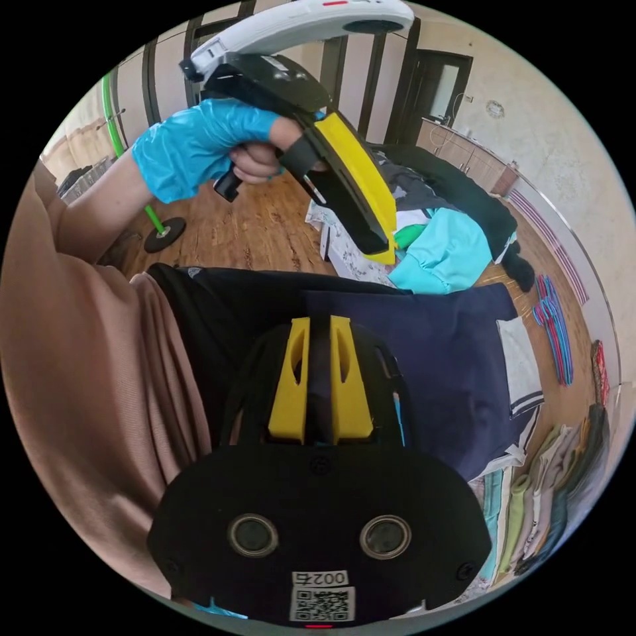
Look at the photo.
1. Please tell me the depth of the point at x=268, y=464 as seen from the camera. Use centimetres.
4.5 cm
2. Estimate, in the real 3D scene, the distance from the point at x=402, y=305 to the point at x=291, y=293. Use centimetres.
19.0 cm
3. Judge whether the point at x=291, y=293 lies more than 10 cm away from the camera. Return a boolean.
True
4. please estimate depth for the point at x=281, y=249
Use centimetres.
123.8 cm
